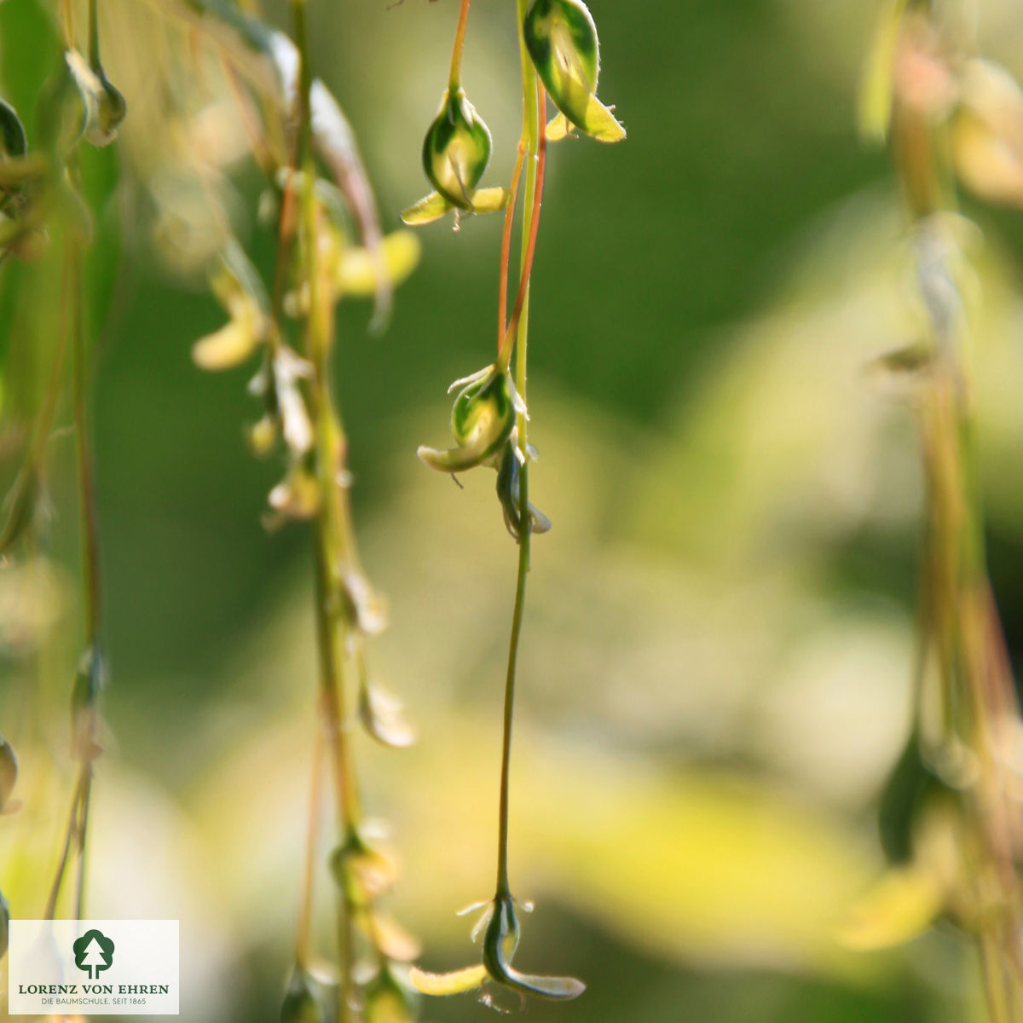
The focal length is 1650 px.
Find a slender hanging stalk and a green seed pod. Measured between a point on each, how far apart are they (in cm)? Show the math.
Slender hanging stalk: pixel (518, 332), depth ~ 8.7 cm
Green seed pod: pixel (456, 149), depth ~ 8.5 cm
Difference across the image ~ 1.0 cm
Depth difference = 8.7 - 8.5 = 0.2 cm
Total distance = sqrt(difference across the image**2 + depth difference**2) = sqrt(1.0**2 + 0.2**2) = 1.0 cm
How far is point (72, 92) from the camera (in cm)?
8.4
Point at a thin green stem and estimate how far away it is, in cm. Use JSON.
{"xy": [83, 460], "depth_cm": 9.6}
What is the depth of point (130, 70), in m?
0.122
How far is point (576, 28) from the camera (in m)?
0.082
